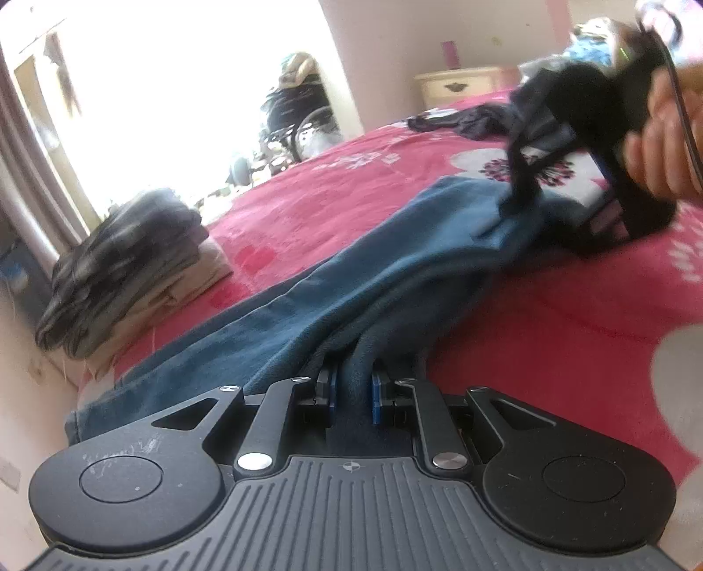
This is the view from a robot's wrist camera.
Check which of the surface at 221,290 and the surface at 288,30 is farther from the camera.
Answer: the surface at 288,30
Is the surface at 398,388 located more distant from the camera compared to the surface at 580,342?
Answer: no
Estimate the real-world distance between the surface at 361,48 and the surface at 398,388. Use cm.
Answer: approximately 187.3 cm
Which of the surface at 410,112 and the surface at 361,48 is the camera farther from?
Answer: the surface at 410,112
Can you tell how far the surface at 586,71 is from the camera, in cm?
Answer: approximately 11.8 cm
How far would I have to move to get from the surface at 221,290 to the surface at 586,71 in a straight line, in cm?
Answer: approximately 38.4 cm
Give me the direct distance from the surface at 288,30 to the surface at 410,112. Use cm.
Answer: approximately 99.6 cm
